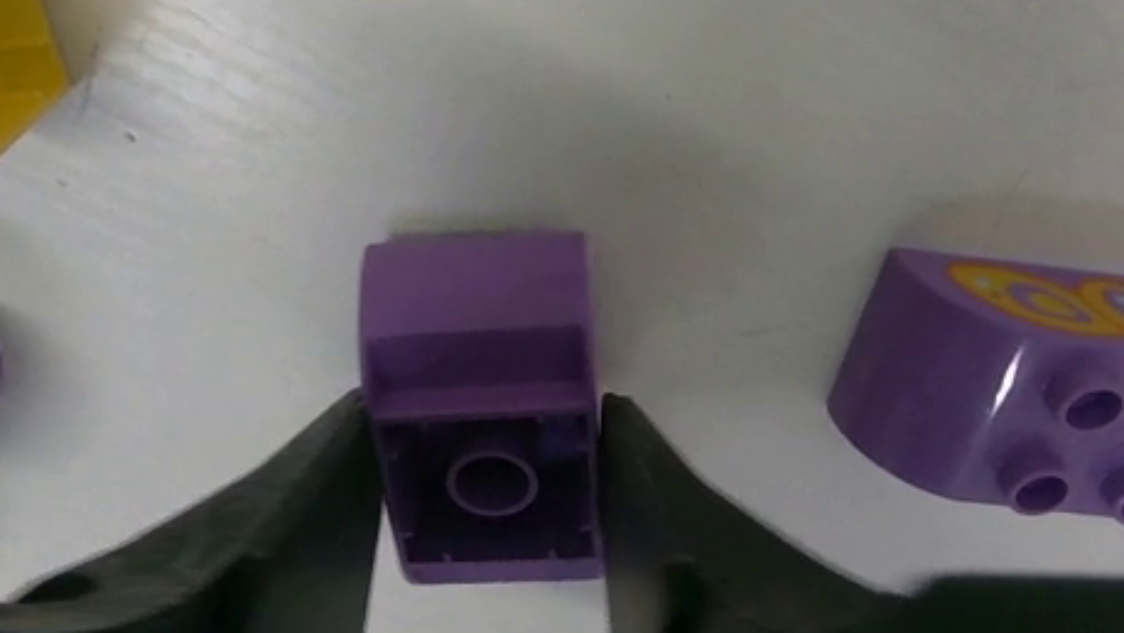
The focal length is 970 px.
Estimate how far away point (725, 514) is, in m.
0.096
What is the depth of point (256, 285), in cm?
14.5
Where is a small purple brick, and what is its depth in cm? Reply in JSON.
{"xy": [1036, 388], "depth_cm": 12.9}
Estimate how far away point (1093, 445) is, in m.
0.133
